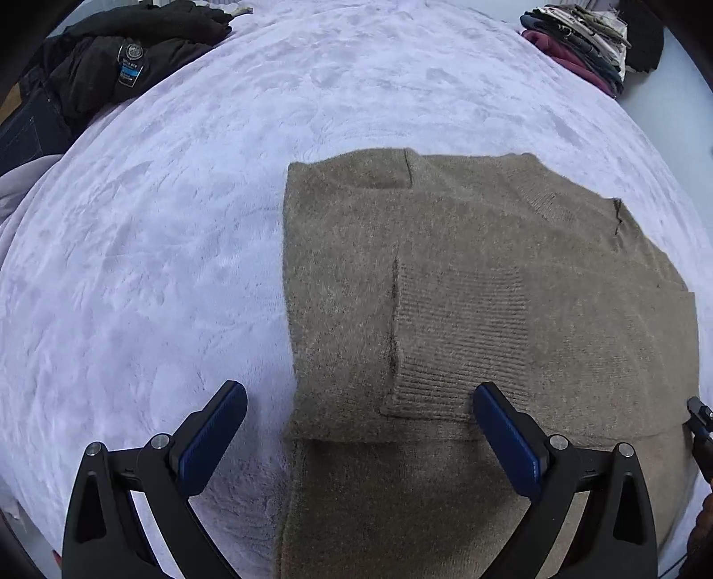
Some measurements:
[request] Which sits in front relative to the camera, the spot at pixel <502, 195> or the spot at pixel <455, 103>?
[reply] spot at pixel <502, 195>
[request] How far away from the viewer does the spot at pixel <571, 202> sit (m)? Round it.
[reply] 0.17
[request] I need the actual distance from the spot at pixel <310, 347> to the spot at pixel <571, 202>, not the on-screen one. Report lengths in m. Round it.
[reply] 0.23
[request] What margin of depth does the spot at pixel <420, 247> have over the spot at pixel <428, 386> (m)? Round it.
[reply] 0.03
